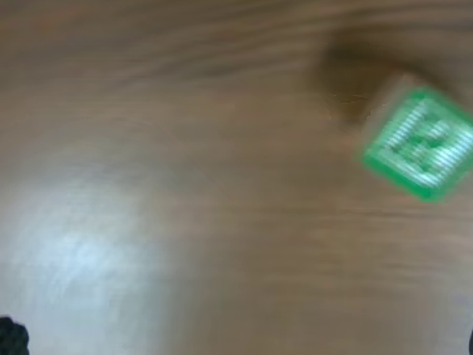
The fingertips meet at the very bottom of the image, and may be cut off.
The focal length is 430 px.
The gripper tips — how far from the green-bordered cube near [428, 143], in centimetres? Just the number.
Answer: 8.9
